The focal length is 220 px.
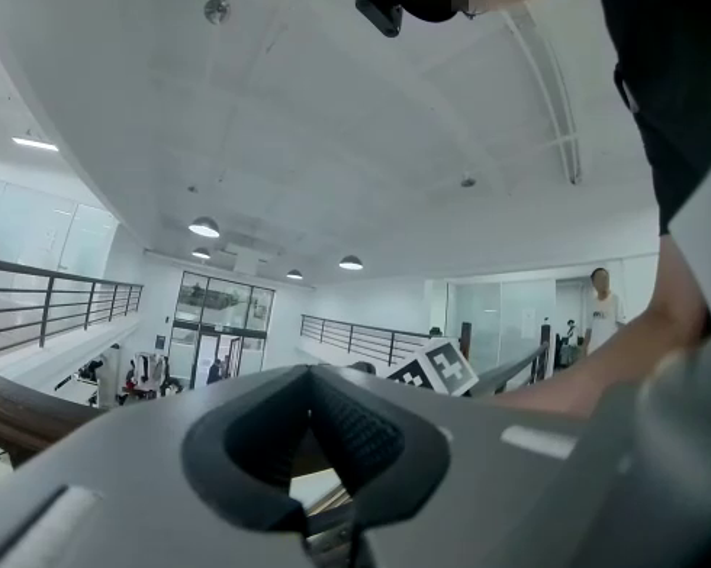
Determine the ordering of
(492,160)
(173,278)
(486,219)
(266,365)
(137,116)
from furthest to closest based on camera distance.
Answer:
(266,365)
(173,278)
(486,219)
(492,160)
(137,116)

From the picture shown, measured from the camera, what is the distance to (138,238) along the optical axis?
131.27 inches

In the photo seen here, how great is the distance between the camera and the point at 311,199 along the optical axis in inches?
156.73

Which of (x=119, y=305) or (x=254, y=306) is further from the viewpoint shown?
(x=254, y=306)

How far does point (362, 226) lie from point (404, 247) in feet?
3.53

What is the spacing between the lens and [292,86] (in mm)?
1737

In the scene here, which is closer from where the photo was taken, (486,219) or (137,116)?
(137,116)

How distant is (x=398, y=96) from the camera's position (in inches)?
74.35

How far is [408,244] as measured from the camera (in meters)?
4.72

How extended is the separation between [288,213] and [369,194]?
192.4 centimetres

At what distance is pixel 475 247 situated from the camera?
151.80 inches

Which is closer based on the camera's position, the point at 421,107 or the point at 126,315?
the point at 421,107

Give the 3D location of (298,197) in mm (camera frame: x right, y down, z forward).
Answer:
(-1082, -1691, 3955)

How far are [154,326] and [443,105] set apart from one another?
7.94 m

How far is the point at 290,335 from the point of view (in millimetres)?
7678

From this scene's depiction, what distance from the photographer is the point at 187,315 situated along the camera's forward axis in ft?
18.02

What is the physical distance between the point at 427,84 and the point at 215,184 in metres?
3.91

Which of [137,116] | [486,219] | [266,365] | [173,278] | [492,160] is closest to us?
[137,116]

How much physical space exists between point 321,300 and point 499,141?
6.37 metres

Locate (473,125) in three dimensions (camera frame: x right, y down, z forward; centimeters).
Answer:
(148.8, -181.0, 215.2)

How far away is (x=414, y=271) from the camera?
4545 mm

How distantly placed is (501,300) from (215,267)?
7.89 meters

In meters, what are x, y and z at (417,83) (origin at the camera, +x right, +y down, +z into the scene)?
(0.722, -1.968, 1.709)
